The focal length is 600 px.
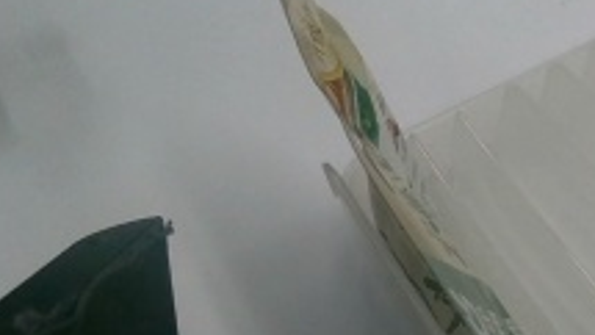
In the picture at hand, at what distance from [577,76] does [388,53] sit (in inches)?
4.68

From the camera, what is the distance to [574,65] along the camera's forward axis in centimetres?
25.8

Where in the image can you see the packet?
[366,137]

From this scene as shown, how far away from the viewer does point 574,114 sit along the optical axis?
26.1 centimetres

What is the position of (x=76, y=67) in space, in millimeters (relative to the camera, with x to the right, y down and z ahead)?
(-124, -56, 374)

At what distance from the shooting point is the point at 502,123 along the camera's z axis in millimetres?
270

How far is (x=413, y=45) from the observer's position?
13.77 inches

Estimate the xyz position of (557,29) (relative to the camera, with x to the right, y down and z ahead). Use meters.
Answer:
(0.154, -0.083, 0.342)

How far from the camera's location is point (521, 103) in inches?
10.29

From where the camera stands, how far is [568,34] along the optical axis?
0.338 meters

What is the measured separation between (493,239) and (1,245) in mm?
237

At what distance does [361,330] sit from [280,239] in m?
0.060

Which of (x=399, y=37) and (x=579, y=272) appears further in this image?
(x=399, y=37)

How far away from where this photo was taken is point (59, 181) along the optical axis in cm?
33.2

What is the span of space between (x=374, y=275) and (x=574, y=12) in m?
0.207

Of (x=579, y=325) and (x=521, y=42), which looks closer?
(x=579, y=325)

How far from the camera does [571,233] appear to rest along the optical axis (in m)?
0.262
